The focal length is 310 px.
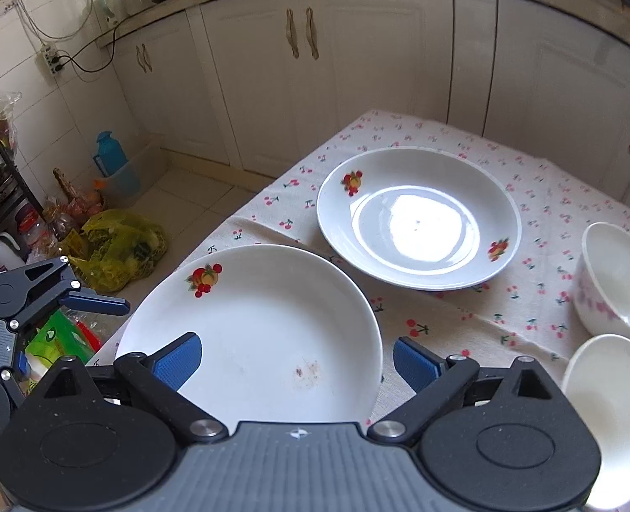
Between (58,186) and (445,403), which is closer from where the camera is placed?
(445,403)

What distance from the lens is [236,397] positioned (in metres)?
0.182

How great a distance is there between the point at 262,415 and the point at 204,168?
1342 millimetres

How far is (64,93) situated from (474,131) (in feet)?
5.534

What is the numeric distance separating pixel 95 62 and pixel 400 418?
5.820ft

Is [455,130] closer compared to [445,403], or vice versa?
[445,403]

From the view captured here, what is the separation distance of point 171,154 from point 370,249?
147.3 centimetres

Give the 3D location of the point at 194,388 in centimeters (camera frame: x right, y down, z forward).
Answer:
(-8.2, 9.0, 18.7)

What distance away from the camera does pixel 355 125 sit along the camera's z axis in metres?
0.413

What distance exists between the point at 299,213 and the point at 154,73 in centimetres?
123.0

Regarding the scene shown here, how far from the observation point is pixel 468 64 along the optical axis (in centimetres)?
47.8

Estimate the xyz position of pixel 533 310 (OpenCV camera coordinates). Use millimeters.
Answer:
(174, 41, 199)

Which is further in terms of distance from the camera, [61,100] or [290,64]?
[61,100]

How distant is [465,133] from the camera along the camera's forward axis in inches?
14.83

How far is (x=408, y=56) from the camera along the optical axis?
54.1 centimetres

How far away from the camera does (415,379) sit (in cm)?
11.0

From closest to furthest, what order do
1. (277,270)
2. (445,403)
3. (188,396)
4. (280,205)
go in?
(445,403) → (188,396) → (277,270) → (280,205)

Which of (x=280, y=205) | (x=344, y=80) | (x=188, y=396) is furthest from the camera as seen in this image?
(x=344, y=80)

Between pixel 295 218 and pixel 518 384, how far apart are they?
0.250 meters

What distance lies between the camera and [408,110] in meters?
0.639

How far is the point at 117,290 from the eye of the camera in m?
0.948

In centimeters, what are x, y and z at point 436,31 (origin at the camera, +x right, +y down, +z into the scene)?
(24.7, -44.7, 46.3)

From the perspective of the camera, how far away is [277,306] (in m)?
0.226
